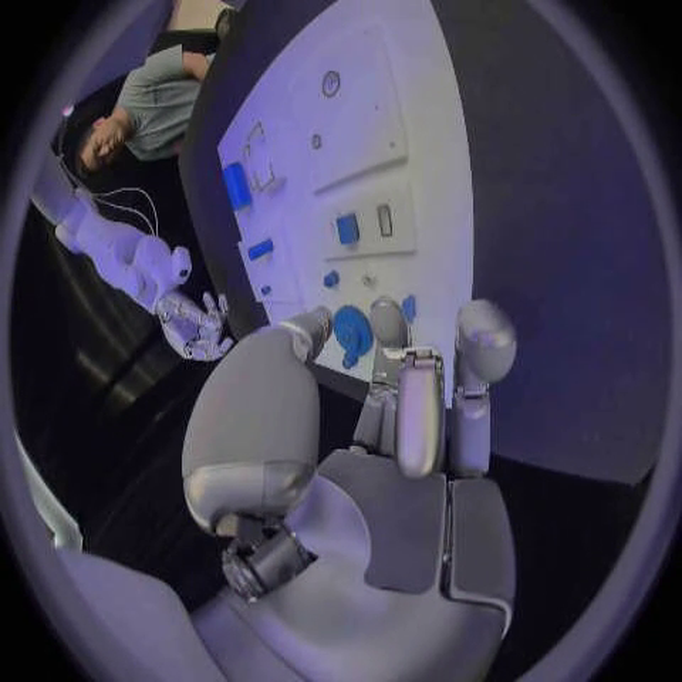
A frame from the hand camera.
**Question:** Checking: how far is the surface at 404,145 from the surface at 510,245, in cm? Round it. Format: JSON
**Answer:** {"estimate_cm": 11}

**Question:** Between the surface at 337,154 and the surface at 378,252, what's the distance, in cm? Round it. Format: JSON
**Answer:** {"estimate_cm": 9}

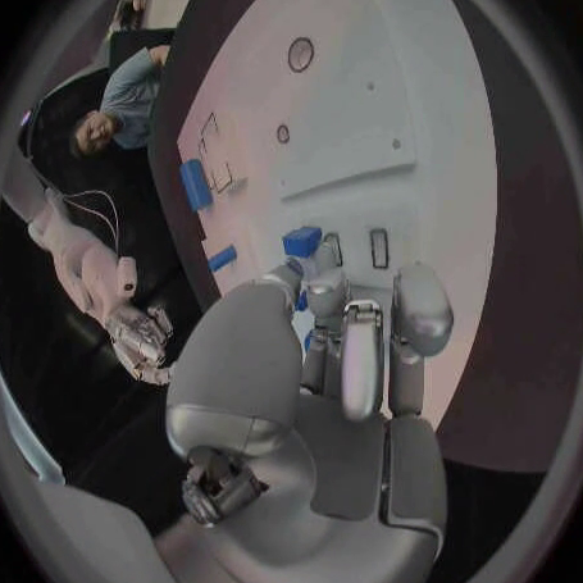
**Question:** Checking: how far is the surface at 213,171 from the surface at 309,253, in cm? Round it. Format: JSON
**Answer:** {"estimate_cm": 15}

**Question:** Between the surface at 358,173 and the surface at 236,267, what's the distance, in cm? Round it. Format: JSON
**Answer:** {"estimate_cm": 21}

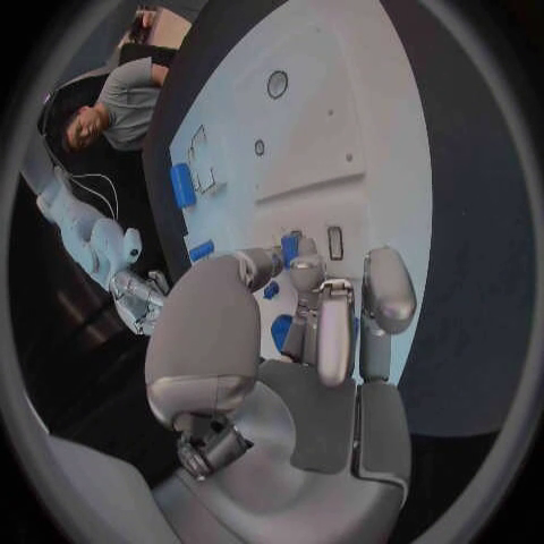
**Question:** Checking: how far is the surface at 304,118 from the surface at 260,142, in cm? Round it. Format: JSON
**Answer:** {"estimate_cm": 5}

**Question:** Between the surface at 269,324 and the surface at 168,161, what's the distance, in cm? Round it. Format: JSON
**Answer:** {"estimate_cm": 37}

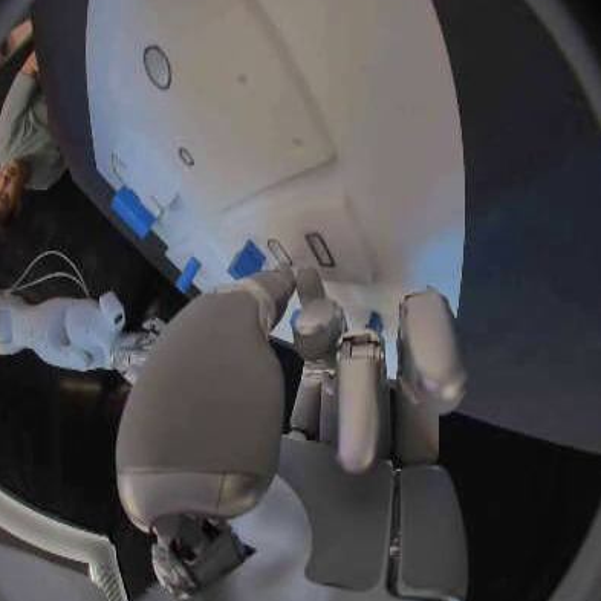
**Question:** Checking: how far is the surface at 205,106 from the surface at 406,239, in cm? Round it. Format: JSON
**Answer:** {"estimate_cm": 11}

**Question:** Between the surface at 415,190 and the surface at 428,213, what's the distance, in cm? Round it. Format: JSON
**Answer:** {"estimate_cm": 1}

